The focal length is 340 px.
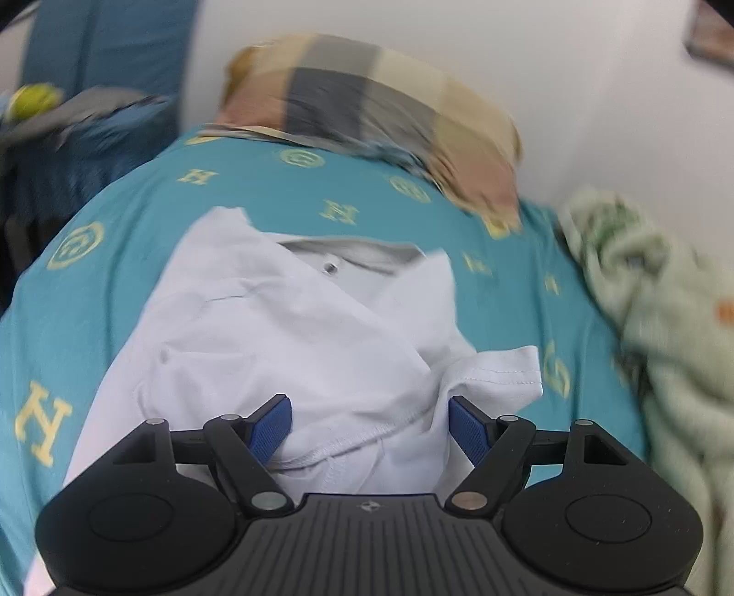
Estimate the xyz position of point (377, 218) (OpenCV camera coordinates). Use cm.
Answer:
(1.0, -13.9, 45.6)

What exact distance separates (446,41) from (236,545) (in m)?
1.111

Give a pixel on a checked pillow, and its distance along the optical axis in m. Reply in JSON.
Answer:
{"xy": [367, 105], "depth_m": 0.632}

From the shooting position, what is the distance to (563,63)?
0.744 m

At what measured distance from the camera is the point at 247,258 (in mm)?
214

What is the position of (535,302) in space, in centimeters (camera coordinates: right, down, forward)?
(24.2, -2.7, 46.7)

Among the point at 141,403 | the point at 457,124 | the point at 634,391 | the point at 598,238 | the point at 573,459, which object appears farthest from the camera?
the point at 457,124

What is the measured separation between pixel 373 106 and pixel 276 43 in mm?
331

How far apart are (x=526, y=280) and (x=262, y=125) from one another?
0.563 metres

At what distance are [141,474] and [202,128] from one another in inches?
27.94

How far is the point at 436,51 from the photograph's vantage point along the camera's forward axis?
0.754 m

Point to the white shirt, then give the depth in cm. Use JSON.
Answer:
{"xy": [293, 330], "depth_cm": 18.6}

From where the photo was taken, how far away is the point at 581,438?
8.2 centimetres

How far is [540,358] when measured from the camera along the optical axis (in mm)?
372

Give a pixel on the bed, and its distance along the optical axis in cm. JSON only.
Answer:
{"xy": [137, 220], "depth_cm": 30.5}

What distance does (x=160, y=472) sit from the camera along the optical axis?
64mm

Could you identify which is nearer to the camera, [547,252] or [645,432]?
[645,432]

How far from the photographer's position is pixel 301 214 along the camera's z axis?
0.403 meters

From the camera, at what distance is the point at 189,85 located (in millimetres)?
758

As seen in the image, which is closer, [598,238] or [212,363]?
[212,363]
